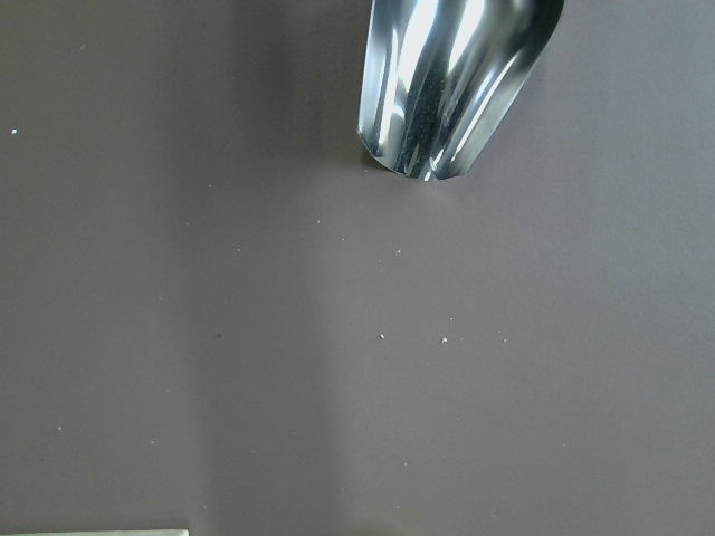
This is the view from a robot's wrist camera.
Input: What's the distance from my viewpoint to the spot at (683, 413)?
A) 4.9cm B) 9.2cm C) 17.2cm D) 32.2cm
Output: D) 32.2cm
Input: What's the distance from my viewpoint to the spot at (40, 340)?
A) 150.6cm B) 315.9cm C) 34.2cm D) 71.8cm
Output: C) 34.2cm
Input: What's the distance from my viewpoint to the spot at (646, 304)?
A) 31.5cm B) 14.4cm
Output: A) 31.5cm
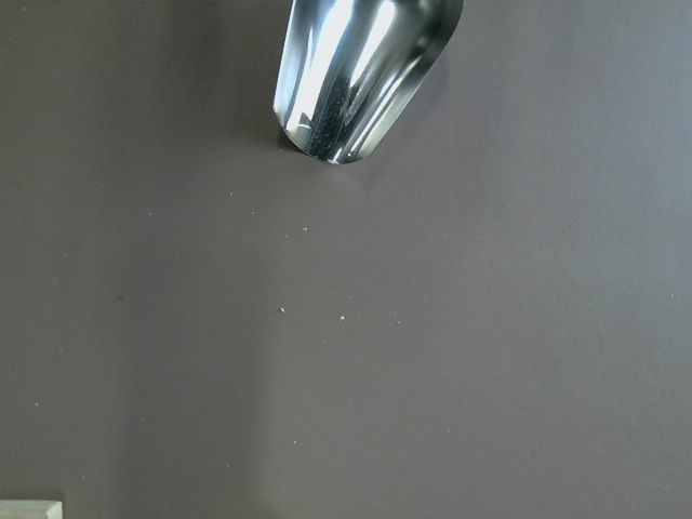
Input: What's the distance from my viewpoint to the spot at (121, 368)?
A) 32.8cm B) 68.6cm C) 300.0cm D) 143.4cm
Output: A) 32.8cm
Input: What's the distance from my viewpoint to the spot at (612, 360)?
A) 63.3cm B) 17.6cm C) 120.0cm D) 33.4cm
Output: D) 33.4cm
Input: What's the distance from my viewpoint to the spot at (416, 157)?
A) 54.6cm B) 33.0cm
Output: B) 33.0cm
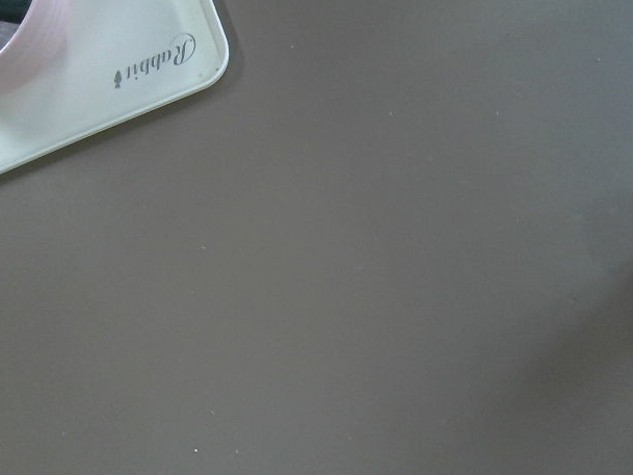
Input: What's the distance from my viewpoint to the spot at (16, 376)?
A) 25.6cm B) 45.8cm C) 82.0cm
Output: B) 45.8cm
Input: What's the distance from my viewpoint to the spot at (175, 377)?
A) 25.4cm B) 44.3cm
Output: B) 44.3cm
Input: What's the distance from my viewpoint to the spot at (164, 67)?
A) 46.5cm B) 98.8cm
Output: A) 46.5cm
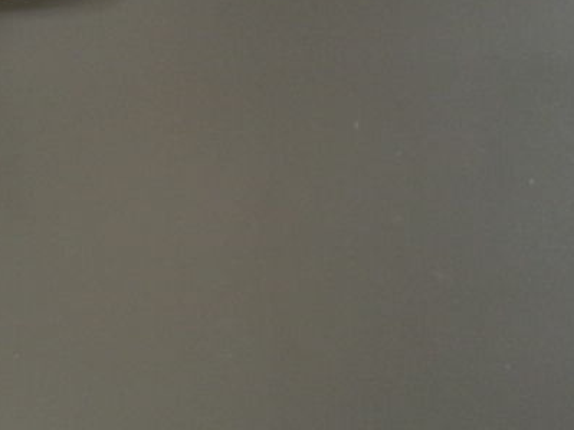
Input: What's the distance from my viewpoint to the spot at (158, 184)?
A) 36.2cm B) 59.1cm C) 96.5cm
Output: A) 36.2cm
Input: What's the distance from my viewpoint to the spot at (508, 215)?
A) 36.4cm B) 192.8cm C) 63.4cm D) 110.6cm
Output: A) 36.4cm
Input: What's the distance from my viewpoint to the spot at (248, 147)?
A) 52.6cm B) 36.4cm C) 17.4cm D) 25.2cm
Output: B) 36.4cm
